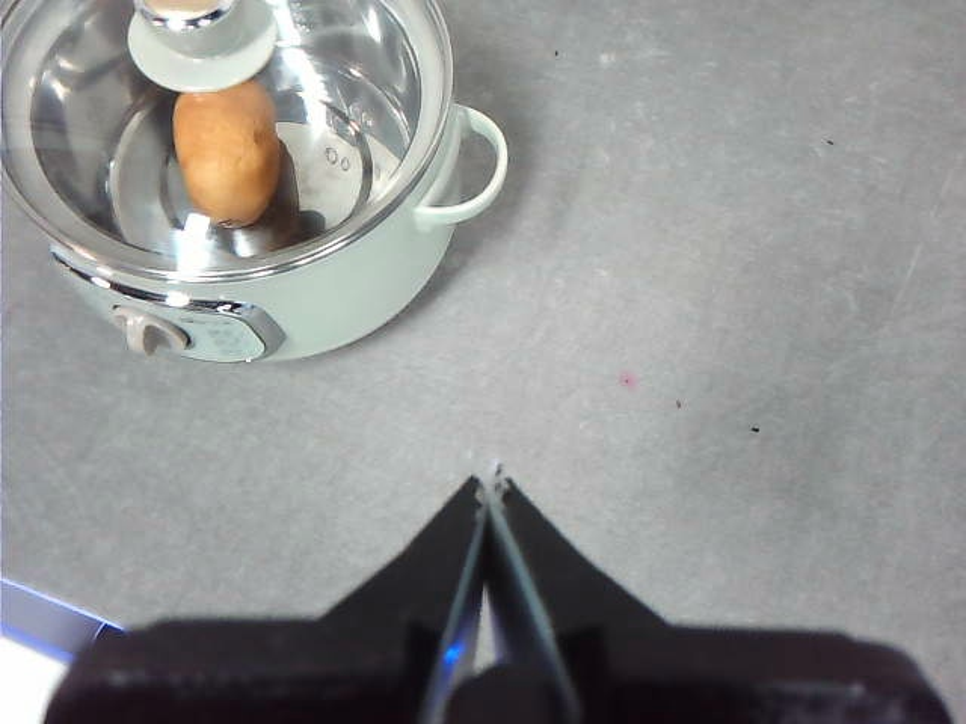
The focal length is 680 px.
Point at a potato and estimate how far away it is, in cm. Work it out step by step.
Pixel: (227, 142)
Opposite edges: (180, 163), (280, 148)
Size in pixels = sqrt((280 - 180)^2 + (163 - 148)^2) = 101 px
True size: about 5.7 cm
Distance = focal length * true size / size in pixels = 680 * 5.7 / 101 = 38.4 cm
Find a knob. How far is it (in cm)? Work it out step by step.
Pixel: (145, 331)
Opposite edges: (116, 324), (186, 347)
Size in pixels = sqrt((186 - 116)^2 + (347 - 324)^2) = 74 px
True size: about 3.8 cm
Distance = focal length * true size / size in pixels = 680 * 3.8 / 74 = 34.9 cm
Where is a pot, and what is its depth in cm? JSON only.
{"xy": [353, 233], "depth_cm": 33.6}
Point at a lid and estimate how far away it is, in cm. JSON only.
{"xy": [356, 71], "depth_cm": 44.6}
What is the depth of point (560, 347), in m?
0.470
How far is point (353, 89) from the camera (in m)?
0.458
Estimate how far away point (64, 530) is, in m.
0.414
